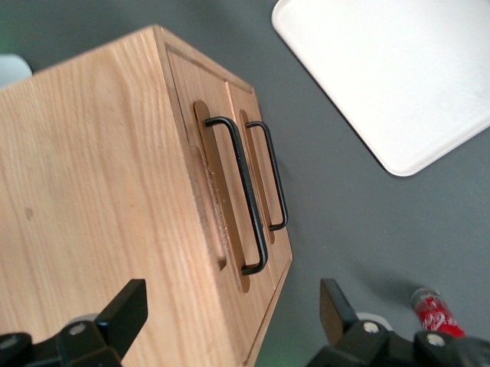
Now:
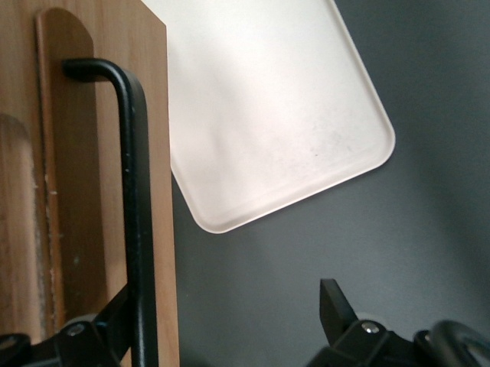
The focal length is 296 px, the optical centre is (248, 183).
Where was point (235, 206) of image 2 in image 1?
[417, 153]
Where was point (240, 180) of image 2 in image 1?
[417, 132]
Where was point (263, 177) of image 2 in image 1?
[437, 124]
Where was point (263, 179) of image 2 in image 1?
[437, 126]
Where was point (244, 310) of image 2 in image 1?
[440, 232]
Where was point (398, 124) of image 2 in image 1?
out of view
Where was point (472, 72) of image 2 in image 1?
out of view
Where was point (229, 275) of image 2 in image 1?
[421, 208]
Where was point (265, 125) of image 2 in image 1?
[430, 84]
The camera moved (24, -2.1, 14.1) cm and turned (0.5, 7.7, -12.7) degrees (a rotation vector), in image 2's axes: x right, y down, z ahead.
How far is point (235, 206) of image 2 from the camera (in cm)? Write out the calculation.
Same point in image 1: (417, 153)
Lens distortion: small
Without the rotation = (417, 153) rotated by (-0.5, -7.7, 12.7) degrees = (370, 189)
Parallax in x = 370 - 235 = 135 px
Pixels from centre = 370 - 248 = 122 px
Depth = (focal length * move right - pixels from centre * move ahead) / parallax = (296 * 24 - 122 * 14.1) / 135 = (7104 - 1720.2) / 135 = 5383.8 / 135 = 39.9 cm
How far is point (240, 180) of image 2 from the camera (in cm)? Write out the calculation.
Same point in image 1: (417, 132)
Lens distortion: small
Without the rotation = (417, 132) rotated by (-0.5, -7.7, 12.7) degrees = (374, 170)
Parallax in x = 374 - 240 = 134 px
Pixels from centre = 374 - 248 = 126 px
Depth = (focal length * move right - pixels from centre * move ahead) / parallax = (296 * 24 - 126 * 14.1) / 134 = (7104 - 1776.6) / 134 = 5327.4 / 134 = 39.8 cm
